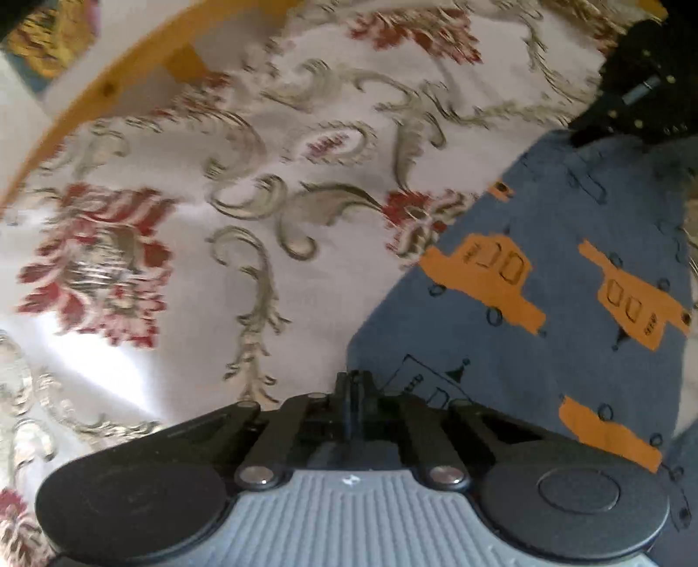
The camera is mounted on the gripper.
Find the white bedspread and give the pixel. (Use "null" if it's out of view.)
column 183, row 279
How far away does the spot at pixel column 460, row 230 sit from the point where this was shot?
About 20 centimetres
